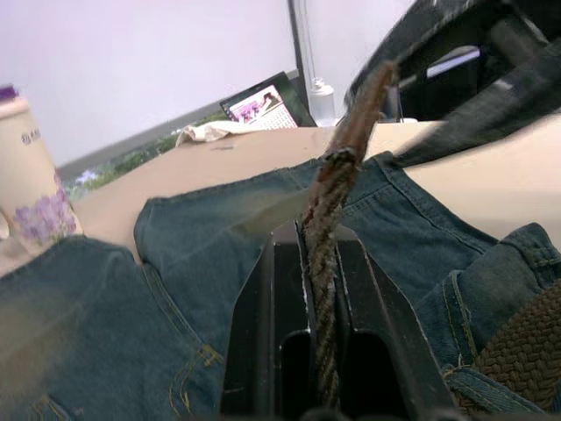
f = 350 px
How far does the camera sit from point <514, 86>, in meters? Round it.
Depth: 0.09 meters.
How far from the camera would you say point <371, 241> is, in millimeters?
304 millimeters or so.
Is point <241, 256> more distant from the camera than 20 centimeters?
Yep.
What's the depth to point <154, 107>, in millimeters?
Looks like 882 millimeters.
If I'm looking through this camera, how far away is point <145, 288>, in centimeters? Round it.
Around 29 centimeters.
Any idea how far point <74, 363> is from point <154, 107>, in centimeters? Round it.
~77 centimeters
